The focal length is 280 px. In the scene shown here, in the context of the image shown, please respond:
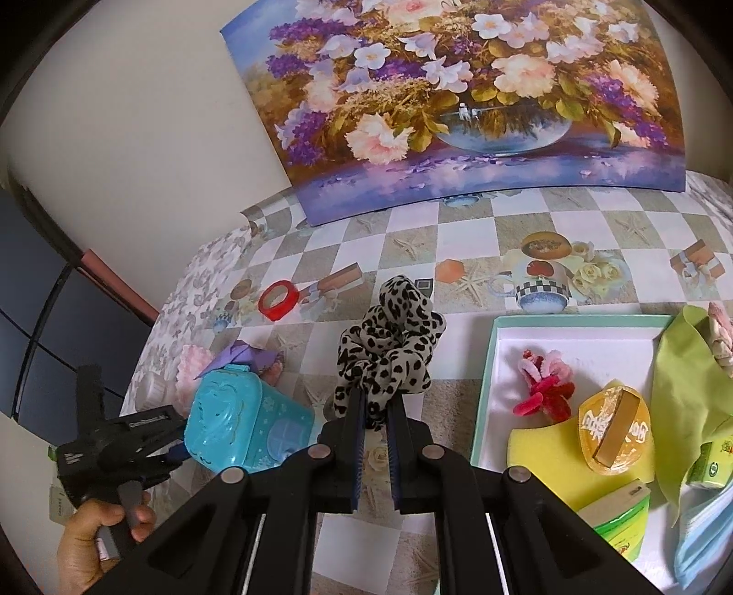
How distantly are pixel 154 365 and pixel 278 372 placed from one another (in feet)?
1.313

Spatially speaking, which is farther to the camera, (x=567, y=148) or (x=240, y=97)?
(x=240, y=97)

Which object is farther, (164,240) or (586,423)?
(164,240)

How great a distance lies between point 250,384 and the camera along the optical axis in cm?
18.4

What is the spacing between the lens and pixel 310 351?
11.49 inches

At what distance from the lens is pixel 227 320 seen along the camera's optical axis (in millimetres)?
399

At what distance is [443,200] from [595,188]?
207 millimetres

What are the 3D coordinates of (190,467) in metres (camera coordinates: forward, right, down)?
(0.275, -0.234, 0.189)

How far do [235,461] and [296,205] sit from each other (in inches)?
16.91

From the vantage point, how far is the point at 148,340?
0.544 metres

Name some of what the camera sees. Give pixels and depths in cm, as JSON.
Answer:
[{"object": "teal-rimmed tray", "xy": [572, 321], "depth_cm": 16.6}, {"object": "red-pink fuzzy flower", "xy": [545, 388], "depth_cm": 15.4}, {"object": "leopard-print scrunchie", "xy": [389, 347], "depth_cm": 13.8}, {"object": "red tape roll", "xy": [277, 300], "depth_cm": 34.7}, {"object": "turquoise plastic box", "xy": [243, 426], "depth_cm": 16.8}, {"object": "flower painting", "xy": [458, 90], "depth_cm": 22.7}]

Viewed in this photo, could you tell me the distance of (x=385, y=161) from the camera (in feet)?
1.050

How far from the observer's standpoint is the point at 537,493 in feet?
0.184

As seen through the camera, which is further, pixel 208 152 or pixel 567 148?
pixel 208 152

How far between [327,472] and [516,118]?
0.363m

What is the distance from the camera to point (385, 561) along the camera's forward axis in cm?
15.3

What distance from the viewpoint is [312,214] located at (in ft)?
1.345

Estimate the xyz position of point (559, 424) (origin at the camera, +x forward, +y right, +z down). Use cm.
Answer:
(13.2, 11.1, 6.0)
